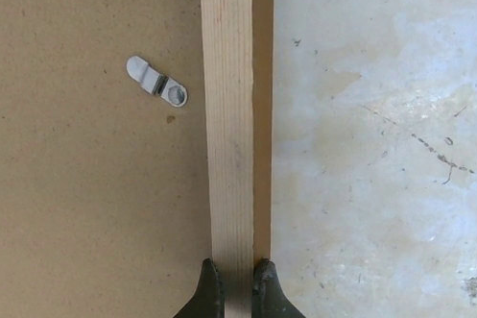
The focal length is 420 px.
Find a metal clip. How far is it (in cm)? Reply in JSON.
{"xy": [161, 85], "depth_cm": 18.6}
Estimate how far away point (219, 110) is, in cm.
12.6
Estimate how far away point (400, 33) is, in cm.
16.7
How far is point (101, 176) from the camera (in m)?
0.210
